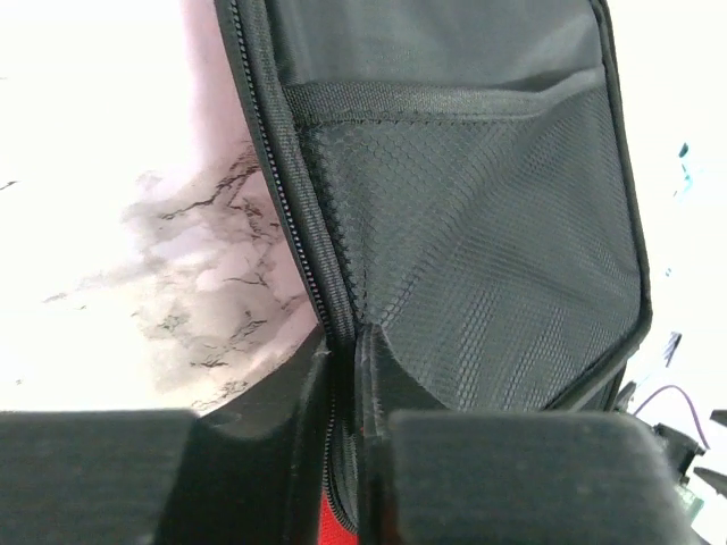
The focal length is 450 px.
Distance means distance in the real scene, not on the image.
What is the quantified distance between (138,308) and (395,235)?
97 millimetres

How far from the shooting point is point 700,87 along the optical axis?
451 millimetres

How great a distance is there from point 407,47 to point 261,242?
0.097 metres

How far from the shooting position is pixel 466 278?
0.200 metres

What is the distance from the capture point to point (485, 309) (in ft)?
0.692

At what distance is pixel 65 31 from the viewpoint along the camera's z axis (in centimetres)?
11.8

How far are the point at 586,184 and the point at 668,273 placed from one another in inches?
19.78

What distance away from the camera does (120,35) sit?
0.413 feet

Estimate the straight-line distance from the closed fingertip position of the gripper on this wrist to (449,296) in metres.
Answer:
0.061

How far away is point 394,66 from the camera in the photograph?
6.64 inches

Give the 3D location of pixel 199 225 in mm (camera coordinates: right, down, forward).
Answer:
(-62, -19, 163)

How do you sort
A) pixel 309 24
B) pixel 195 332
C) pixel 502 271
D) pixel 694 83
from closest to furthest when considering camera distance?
1. pixel 309 24
2. pixel 195 332
3. pixel 502 271
4. pixel 694 83

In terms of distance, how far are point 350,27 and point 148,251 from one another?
10.6cm

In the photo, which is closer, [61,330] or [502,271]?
[61,330]

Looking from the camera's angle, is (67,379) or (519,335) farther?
(519,335)

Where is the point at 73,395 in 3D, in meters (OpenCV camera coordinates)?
(-0.105, 0.042, 0.156)

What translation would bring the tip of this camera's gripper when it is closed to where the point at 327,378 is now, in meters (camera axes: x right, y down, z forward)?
(-0.004, 0.009, -0.028)

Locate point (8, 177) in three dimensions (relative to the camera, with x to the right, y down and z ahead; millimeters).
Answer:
(-99, -28, 122)

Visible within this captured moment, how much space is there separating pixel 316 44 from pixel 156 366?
0.434ft

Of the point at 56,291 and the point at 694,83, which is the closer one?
the point at 56,291

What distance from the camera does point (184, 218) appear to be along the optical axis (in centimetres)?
15.8

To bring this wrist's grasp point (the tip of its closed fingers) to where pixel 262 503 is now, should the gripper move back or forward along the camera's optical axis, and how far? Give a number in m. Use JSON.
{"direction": "back", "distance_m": 0.092}

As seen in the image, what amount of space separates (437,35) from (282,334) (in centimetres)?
14.8

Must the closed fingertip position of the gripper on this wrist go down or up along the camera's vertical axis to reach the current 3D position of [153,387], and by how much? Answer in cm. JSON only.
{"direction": "down", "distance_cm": 2.5}

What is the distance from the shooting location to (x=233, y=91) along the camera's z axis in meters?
0.153

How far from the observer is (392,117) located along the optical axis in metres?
0.162

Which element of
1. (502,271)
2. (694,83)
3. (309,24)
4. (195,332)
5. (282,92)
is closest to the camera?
(282,92)
